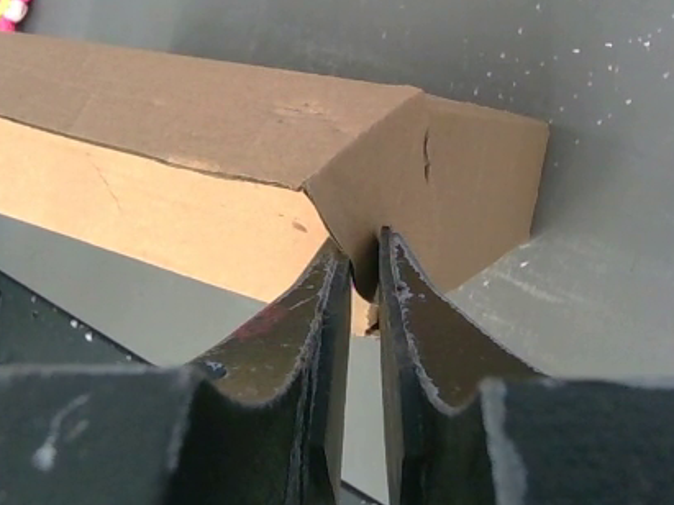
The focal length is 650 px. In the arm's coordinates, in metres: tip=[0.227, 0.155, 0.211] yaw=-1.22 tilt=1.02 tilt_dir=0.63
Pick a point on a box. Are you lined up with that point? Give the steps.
Box: pixel (209, 169)
Where the gripper would land if it went straight down: (460, 235)
Offset right in the picture: about -0.040 m
Offset up in the picture: about 0.018 m
Picture right, in the arm's axes = (cos(yaw), sin(yaw)) = (cos(-1.22), sin(-1.22)) = (0.344, -0.939)
Picture up, in the arm's axes = (-sin(yaw), cos(yaw)) = (0.939, 0.344)
Move = offset right * picture right + offset up * picture up = -0.040 * (0.344, -0.939) + 0.018 * (0.939, 0.344) = (0.003, 0.044) m
Target = tip + move = (0.227, 0.155) + (0.003, 0.044) = (0.230, 0.199) m
Length of the move = sqrt(0.003^2 + 0.044^2) = 0.044 m
Lined up (within 0.02 m)? 0.044 >= 0.02, so no
